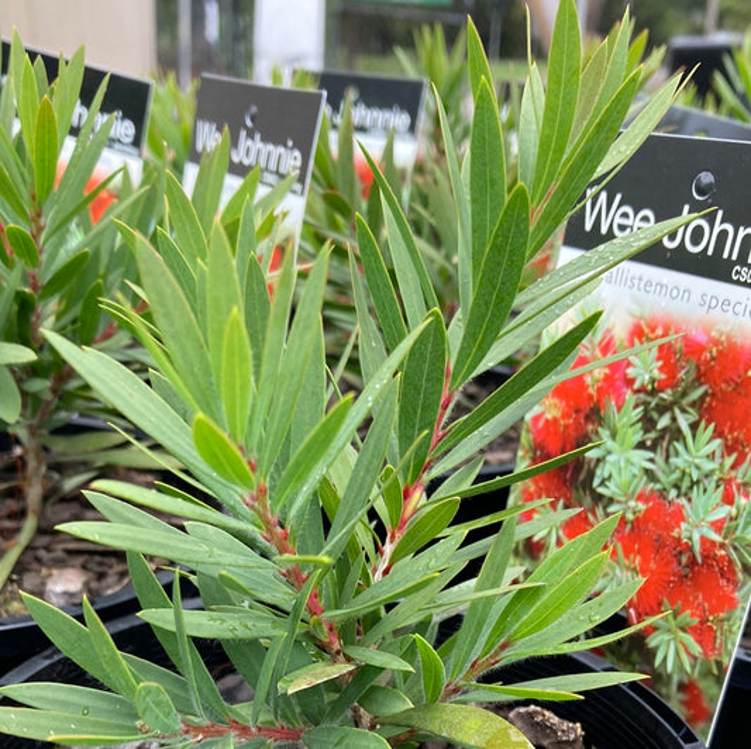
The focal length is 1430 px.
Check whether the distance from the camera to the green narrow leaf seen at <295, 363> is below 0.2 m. No
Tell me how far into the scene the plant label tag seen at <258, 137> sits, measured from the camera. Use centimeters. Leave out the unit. 75.0
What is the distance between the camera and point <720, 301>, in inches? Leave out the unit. 21.8
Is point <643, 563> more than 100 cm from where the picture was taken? No
